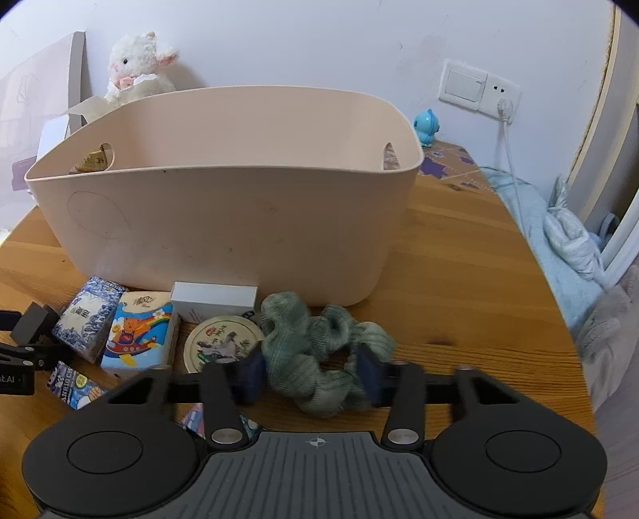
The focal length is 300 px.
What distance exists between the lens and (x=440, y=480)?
0.04 m

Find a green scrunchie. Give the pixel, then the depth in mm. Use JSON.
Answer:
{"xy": [315, 351], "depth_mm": 171}

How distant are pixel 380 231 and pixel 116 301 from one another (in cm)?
19.1

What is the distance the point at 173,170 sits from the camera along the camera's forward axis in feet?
0.39

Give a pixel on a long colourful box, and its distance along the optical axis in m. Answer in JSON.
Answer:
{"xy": [76, 385], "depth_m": 0.134}

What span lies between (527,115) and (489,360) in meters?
0.57

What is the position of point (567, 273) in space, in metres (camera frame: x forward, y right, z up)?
(0.386, 0.433, 0.013)

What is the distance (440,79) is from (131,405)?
2.041 ft

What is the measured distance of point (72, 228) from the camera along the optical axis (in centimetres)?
15.6

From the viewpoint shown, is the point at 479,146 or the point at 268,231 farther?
the point at 479,146

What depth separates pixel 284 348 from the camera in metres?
0.14

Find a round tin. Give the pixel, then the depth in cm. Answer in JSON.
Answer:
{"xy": [223, 343], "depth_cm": 17.2}

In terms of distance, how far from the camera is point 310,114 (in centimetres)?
27.7

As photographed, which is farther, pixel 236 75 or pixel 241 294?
pixel 236 75

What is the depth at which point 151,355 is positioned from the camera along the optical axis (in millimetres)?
159

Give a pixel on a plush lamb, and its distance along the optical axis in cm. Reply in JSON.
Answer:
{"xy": [137, 68], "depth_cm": 35.1}

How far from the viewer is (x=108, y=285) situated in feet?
0.63

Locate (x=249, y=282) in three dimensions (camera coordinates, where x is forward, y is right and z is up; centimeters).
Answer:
(18.6, -4.4, -0.1)

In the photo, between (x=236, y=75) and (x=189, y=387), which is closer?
(x=189, y=387)

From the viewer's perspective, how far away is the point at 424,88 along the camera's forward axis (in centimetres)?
45.5

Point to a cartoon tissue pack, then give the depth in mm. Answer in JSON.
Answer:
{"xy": [137, 331], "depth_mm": 169}

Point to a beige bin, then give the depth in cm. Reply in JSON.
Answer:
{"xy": [223, 223], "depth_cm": 14.7}

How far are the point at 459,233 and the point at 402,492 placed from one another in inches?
12.31
